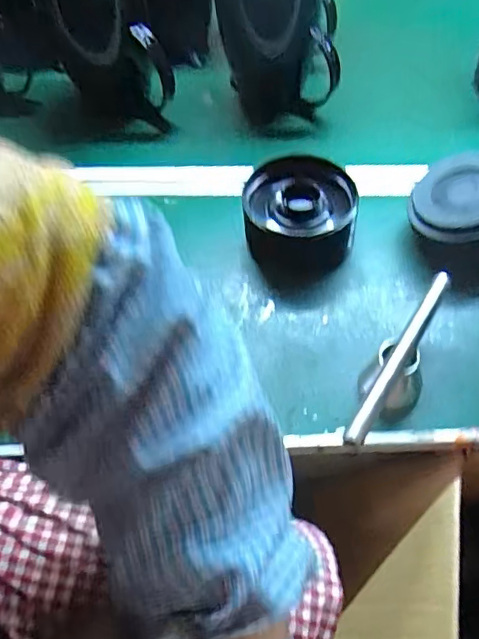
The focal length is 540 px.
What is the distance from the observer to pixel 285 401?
0.522m

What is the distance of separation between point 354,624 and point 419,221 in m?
0.430

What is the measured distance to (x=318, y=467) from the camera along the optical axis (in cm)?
61.9

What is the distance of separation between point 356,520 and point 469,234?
331 millimetres

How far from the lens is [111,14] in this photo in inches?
27.75

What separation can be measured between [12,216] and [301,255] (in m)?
0.428

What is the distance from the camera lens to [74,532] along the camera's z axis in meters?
0.359

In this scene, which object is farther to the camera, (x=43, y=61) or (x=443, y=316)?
(x=43, y=61)

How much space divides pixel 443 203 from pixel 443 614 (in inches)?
16.37

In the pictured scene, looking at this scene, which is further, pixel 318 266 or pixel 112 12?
pixel 112 12

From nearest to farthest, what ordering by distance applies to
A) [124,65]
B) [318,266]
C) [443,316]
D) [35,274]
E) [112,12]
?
[35,274] → [443,316] → [318,266] → [112,12] → [124,65]

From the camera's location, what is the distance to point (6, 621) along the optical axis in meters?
0.326

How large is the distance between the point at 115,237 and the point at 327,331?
36.0cm

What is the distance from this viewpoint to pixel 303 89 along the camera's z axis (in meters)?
0.795

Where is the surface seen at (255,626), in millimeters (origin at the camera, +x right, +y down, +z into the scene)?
(8, 136, 223)

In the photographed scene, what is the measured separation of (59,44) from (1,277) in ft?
2.213

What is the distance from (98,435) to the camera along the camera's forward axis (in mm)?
233

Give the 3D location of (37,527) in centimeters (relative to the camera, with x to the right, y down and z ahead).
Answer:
(-13.0, 14.0, 36.3)

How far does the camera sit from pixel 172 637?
225 mm

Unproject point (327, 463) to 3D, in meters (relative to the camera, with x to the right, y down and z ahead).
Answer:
(0.108, 0.175, 0.617)

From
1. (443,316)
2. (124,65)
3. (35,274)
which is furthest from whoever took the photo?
(124,65)

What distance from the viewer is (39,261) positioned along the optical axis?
21.6 centimetres
